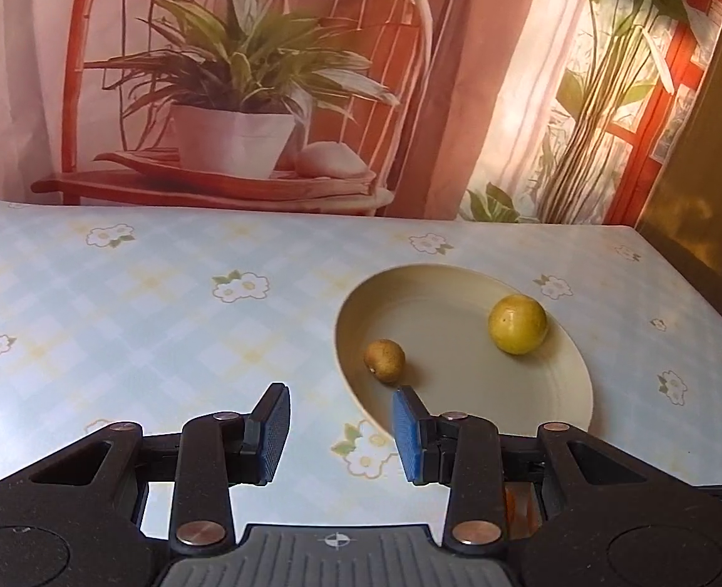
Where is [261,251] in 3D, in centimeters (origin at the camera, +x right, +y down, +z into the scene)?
(-8.7, -3.7, 40.4)

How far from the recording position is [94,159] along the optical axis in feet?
1.563

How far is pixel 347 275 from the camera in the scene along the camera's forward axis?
0.403 metres

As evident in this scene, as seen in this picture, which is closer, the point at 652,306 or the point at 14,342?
the point at 14,342

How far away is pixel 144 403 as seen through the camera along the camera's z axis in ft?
0.858

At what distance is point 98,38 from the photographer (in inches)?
14.95

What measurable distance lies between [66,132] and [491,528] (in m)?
0.567

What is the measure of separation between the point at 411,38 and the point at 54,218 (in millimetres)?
421

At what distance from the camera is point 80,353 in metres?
0.275

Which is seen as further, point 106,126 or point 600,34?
point 600,34

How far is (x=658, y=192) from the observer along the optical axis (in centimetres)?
71.9

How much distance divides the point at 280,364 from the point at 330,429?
6.0 centimetres

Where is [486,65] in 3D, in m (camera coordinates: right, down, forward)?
(0.158, -0.280, 0.517)

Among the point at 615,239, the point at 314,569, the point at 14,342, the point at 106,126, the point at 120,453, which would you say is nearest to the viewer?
the point at 314,569

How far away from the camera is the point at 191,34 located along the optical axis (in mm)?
408

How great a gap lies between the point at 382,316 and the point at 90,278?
234mm

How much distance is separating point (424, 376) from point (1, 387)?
292 millimetres

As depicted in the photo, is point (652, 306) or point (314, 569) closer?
point (314, 569)

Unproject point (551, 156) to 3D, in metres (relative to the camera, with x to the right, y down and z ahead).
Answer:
(0.283, -0.200, 0.634)

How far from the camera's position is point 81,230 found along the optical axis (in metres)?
0.373

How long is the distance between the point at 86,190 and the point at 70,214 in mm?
129

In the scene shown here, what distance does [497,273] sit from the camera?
0.454 metres

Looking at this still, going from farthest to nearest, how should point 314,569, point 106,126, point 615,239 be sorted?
point 615,239 → point 106,126 → point 314,569
